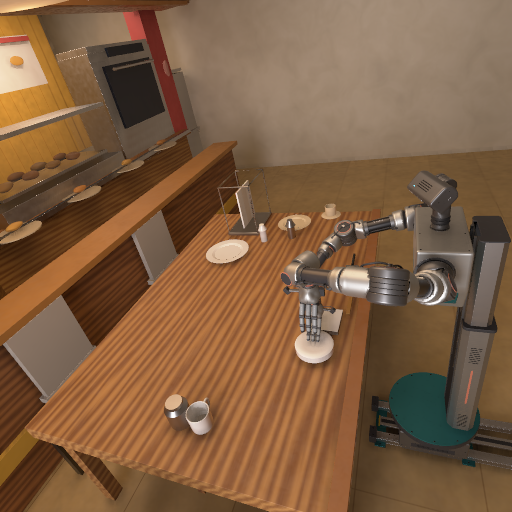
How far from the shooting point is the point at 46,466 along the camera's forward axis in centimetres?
218.9

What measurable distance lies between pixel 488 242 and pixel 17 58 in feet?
21.013

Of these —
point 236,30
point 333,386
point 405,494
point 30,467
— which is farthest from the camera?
point 236,30

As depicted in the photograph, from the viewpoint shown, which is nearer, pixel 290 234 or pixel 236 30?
pixel 290 234

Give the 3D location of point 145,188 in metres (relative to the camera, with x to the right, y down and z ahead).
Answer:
(-1.515, -0.925, 4.820)

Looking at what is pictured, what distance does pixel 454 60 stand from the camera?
4.775 m

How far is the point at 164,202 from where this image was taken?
10.265 feet

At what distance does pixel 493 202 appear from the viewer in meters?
3.977

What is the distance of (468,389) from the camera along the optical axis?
158.4 centimetres

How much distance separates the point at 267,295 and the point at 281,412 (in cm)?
76.5

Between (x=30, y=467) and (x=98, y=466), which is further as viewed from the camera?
(x=30, y=467)

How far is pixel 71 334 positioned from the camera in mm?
2264

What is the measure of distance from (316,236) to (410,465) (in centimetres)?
147.5

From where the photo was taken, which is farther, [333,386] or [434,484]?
[434,484]

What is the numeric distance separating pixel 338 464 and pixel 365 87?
5.408 m

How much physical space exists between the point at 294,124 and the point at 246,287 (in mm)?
4532

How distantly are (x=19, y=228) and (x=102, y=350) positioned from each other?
1861 mm

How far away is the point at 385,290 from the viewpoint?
87.3 cm

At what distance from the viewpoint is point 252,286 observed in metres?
2.175

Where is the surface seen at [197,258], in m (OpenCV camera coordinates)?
(-0.431, 0.018, 2.592)

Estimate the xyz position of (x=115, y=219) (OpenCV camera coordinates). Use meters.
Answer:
(-1.181, -0.307, 2.957)

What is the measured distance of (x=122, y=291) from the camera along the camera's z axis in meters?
2.759

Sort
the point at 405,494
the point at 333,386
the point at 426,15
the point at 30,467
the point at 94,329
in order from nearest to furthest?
the point at 333,386 < the point at 405,494 < the point at 30,467 < the point at 94,329 < the point at 426,15
